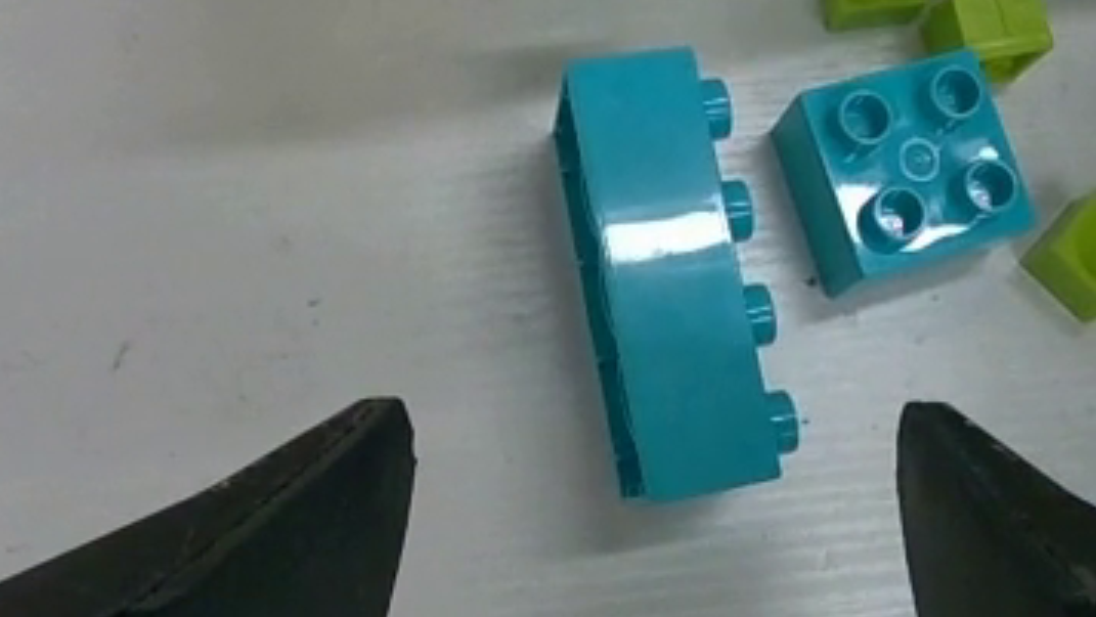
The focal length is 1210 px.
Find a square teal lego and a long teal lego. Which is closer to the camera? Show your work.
Square teal lego: pixel (913, 173), depth ≈ 19.0 cm
Long teal lego: pixel (664, 274), depth ≈ 16.8 cm
Depths: 16.8 < 19.0
Closer to the camera: long teal lego
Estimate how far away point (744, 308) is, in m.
0.17
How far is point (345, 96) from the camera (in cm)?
19.5
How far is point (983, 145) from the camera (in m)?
0.19
